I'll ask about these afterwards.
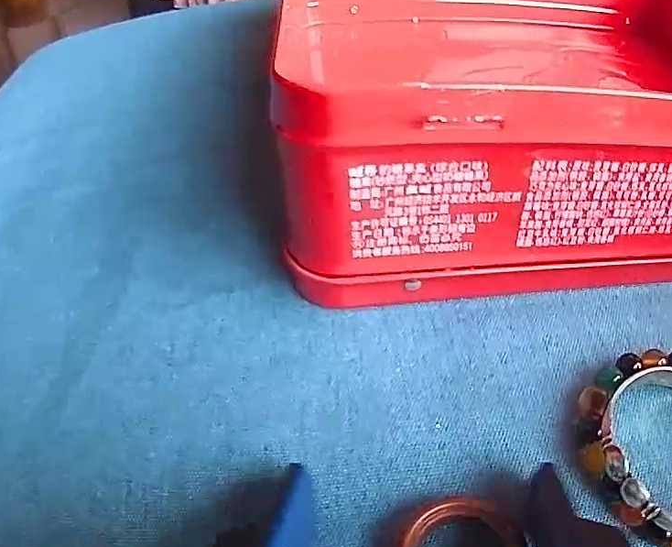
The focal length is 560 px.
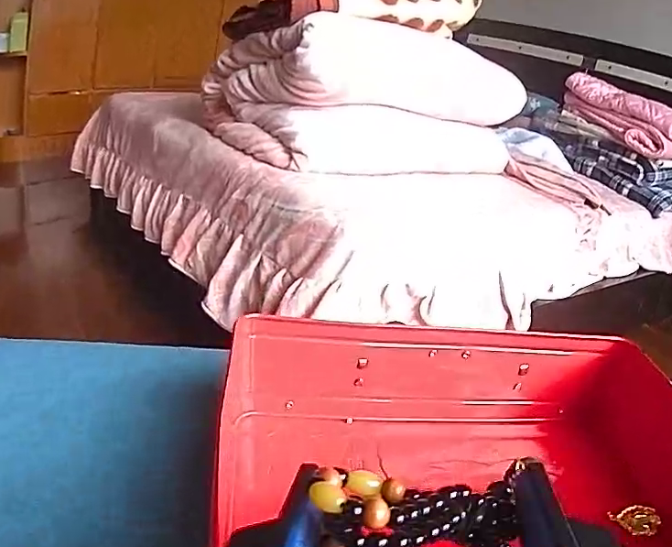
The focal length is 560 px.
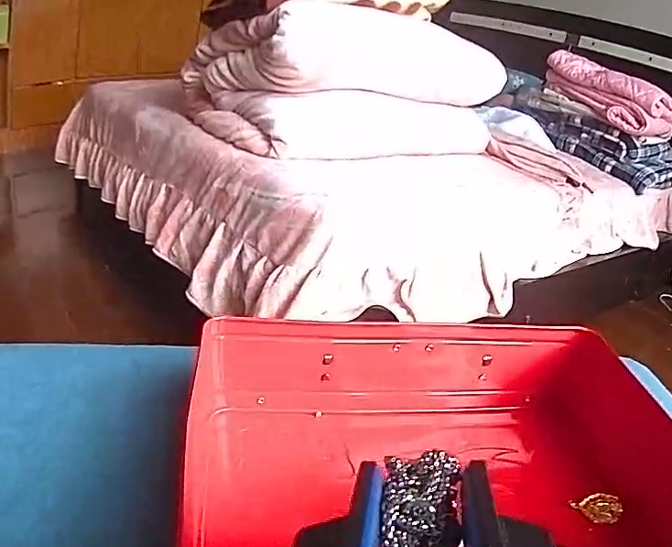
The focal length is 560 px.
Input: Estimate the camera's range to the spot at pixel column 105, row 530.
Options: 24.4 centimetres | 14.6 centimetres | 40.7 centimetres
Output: 24.4 centimetres
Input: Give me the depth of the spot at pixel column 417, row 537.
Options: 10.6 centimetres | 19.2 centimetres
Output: 10.6 centimetres
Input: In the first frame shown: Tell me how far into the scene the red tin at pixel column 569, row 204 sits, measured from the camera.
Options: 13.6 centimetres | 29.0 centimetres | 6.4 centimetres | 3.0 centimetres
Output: 13.6 centimetres
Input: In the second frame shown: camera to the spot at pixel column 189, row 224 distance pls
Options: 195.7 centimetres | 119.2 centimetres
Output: 119.2 centimetres
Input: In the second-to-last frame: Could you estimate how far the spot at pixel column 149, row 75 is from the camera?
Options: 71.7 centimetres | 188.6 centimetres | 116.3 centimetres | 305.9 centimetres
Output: 305.9 centimetres
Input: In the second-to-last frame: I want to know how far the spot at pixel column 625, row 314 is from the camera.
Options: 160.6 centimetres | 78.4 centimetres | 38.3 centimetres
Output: 160.6 centimetres
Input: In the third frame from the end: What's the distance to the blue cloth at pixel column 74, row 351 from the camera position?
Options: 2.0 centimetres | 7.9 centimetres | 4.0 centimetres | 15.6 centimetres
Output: 15.6 centimetres
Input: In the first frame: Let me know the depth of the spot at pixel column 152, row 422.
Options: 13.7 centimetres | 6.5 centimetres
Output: 13.7 centimetres
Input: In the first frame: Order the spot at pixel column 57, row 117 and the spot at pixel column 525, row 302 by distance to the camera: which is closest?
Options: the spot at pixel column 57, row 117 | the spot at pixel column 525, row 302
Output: the spot at pixel column 525, row 302
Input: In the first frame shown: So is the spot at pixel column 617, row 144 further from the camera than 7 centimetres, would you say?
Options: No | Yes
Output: Yes
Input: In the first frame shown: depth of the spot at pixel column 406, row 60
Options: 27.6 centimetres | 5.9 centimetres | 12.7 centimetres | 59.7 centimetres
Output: 27.6 centimetres
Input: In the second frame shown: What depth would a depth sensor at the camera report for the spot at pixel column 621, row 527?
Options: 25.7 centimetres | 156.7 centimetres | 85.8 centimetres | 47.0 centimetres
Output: 25.7 centimetres
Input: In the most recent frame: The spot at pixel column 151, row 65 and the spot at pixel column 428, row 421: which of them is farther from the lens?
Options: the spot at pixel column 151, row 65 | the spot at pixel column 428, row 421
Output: the spot at pixel column 151, row 65
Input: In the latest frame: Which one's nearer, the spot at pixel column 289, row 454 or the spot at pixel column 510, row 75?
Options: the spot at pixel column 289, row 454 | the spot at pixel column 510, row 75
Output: the spot at pixel column 289, row 454
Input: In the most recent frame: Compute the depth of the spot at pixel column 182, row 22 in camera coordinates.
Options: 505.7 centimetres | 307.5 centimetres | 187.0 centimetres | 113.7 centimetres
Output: 307.5 centimetres
